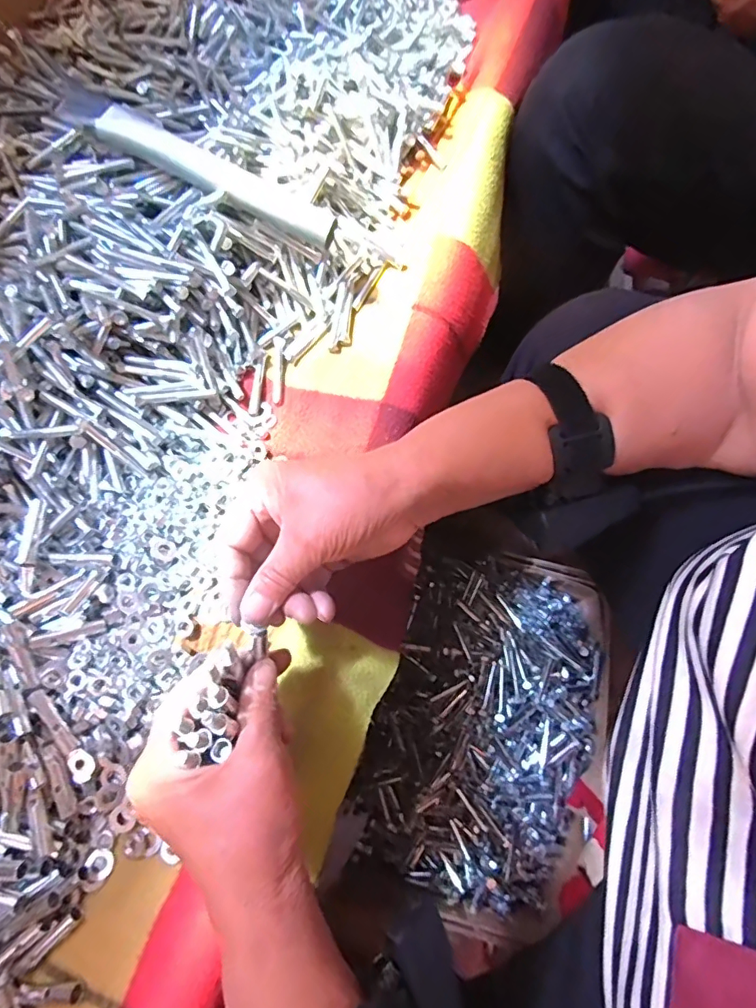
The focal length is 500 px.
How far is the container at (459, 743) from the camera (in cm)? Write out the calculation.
Opposite edges: (566, 566), (451, 923)
Actual size ~ 43.0 cm
Apparent size = sqrt((566 - 451)**2 + (923 - 566)**2) = 375 px
Depth = focal length * actual size / apparent size = 500 * 43.0 / 375 = 57.3 cm
